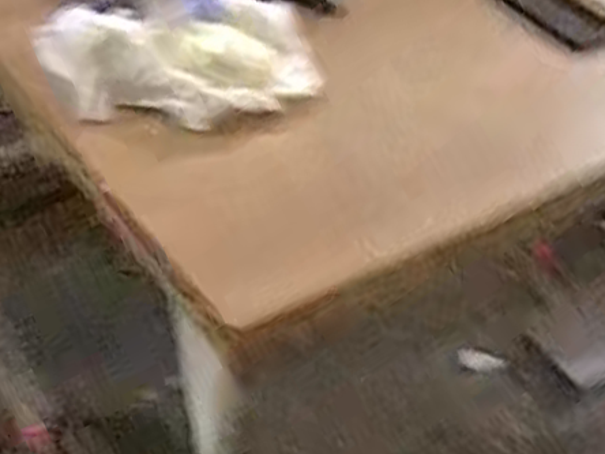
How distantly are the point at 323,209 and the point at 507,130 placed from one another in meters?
0.241

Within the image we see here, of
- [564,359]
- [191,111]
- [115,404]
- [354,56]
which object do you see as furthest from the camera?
[564,359]

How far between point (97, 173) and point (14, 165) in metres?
0.750

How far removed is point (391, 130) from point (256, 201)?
0.183m

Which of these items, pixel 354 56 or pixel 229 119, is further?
pixel 354 56

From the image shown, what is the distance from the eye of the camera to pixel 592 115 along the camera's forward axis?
3.890 feet

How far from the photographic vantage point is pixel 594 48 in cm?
129.5

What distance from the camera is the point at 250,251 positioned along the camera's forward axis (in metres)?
1.203

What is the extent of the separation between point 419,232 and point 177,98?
1.106ft

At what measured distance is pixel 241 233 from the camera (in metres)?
1.176

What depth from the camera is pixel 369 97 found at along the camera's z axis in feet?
3.767

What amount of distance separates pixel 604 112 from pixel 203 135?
49.8 centimetres

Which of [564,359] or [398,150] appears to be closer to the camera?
[398,150]

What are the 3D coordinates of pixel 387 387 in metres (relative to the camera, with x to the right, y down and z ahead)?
(0.160, 0.305, 1.750)

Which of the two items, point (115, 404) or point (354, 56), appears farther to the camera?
point (115, 404)

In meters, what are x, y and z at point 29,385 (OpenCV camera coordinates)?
(-0.518, 0.299, 1.694)

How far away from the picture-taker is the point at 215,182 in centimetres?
112.0

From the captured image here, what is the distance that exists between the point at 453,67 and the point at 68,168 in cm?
50.6

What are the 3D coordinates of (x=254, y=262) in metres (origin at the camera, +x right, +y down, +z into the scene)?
(-0.064, 0.047, 1.212)

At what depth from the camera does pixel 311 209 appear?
3.780ft

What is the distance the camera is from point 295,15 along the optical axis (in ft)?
4.006

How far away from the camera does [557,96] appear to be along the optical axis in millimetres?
1204

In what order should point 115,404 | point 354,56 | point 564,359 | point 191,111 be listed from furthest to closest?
point 564,359 > point 115,404 > point 354,56 > point 191,111
